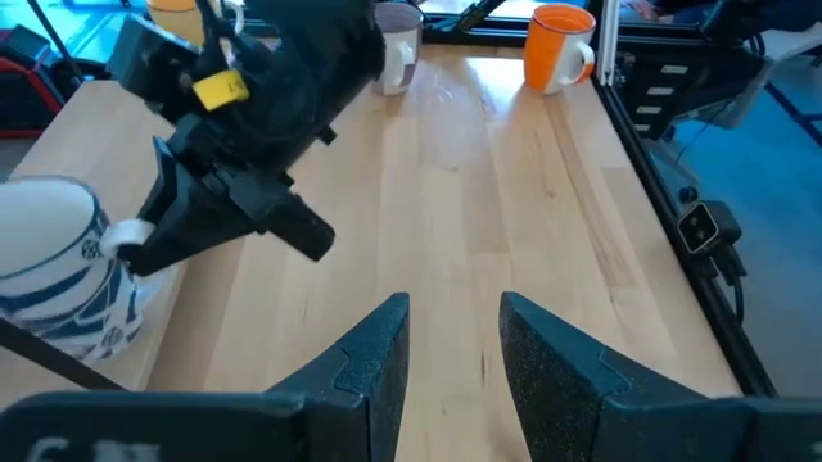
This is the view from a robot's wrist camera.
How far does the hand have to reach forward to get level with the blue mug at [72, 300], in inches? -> 4.5
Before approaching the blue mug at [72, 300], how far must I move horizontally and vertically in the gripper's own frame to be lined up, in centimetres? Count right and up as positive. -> [-20.8, -6.1]
